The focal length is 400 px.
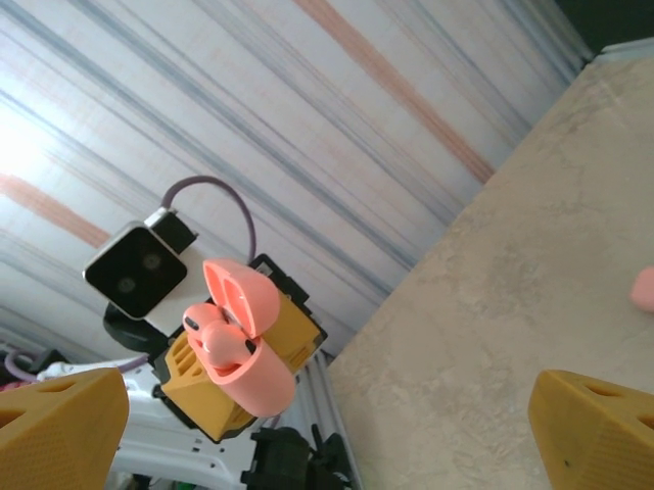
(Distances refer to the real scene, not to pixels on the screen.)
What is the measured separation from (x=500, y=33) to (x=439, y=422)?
0.645 meters

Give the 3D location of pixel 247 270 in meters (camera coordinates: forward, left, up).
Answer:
(0.149, 0.028, -0.010)

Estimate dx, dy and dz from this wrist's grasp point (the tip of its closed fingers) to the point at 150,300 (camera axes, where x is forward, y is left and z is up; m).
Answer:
(0.131, 0.098, 0.001)

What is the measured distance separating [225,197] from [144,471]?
1.398 feet

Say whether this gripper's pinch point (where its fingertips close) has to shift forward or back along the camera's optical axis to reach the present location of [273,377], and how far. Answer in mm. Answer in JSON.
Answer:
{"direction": "forward", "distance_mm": 44}

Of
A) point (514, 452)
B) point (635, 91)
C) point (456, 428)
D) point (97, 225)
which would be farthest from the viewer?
point (97, 225)

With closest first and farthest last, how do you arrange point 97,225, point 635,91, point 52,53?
point 635,91 → point 52,53 → point 97,225

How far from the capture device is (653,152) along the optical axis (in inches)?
18.61

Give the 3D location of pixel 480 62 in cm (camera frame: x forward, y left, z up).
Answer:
(71.1, -27.8, 32.0)

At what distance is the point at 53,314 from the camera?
0.717 meters

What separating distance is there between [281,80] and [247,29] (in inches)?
3.58

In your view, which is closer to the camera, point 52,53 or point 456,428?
point 456,428

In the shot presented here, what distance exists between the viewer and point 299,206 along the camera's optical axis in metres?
0.733

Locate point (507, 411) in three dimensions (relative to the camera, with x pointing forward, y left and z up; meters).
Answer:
(0.425, -0.194, -0.180)

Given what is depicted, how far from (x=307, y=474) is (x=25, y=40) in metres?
0.723

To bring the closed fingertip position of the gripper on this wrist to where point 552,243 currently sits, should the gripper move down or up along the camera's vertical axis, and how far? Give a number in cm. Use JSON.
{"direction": "up", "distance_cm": 3.3}

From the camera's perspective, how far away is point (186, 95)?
0.647 metres

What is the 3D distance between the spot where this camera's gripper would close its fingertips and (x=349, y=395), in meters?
0.607

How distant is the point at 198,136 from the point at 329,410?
1.660ft

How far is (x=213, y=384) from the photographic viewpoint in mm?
160

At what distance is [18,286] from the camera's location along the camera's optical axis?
0.691 metres

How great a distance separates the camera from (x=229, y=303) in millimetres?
155

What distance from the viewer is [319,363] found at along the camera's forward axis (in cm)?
79.1

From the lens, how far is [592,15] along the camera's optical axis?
0.655m

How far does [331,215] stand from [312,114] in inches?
7.20

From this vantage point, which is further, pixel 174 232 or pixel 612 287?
pixel 612 287

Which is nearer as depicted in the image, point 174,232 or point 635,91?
point 174,232
